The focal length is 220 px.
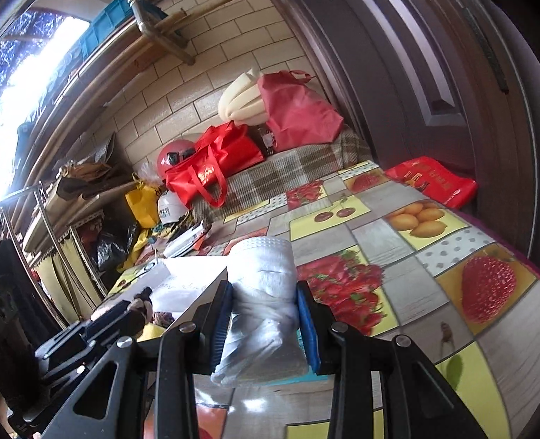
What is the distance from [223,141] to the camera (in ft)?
2.508

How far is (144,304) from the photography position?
0.150 meters

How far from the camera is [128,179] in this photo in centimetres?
103.2

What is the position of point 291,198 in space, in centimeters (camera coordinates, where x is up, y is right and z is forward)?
(5.8, 5.9, 59.2)

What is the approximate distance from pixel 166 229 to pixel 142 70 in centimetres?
99.7

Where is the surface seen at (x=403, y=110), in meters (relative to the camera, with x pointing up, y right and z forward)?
(0.415, 0.503, 0.625)

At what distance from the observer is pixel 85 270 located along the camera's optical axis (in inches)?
34.60

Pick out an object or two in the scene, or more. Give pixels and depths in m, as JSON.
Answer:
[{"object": "white rolled cloth", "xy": [262, 284], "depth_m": 0.109}]

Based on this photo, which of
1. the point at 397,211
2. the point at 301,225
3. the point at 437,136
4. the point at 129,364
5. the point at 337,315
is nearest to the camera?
the point at 129,364

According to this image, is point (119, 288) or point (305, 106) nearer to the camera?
point (119, 288)

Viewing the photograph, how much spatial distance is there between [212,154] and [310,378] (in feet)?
2.522

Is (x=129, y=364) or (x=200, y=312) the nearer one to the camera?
(x=129, y=364)

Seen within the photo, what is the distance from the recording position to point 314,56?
0.733 meters

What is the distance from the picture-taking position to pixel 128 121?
105.8 cm

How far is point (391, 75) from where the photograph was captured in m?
0.580

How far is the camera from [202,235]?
0.563 m

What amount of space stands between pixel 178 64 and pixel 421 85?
1.207m

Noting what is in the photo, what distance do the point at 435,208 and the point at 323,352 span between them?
0.317 meters
